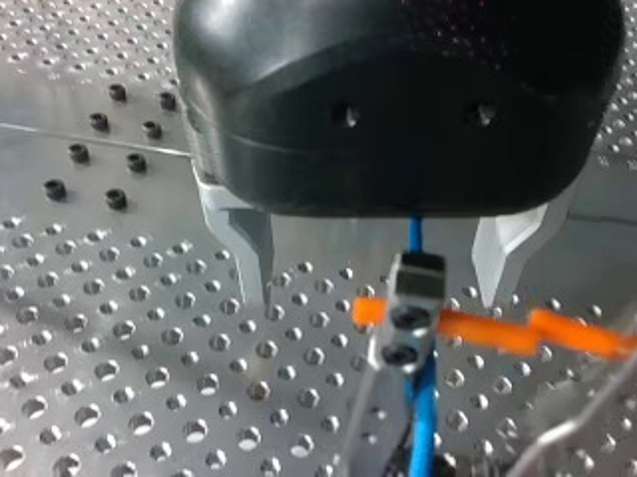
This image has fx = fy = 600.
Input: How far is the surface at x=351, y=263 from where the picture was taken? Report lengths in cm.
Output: 29.3cm
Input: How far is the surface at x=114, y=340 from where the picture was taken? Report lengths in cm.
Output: 24.9cm
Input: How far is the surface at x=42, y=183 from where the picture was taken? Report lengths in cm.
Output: 31.0cm
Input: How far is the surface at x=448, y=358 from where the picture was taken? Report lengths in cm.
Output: 25.9cm
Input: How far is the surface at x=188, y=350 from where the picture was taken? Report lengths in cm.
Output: 25.0cm
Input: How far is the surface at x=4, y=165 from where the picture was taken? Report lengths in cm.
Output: 31.6cm
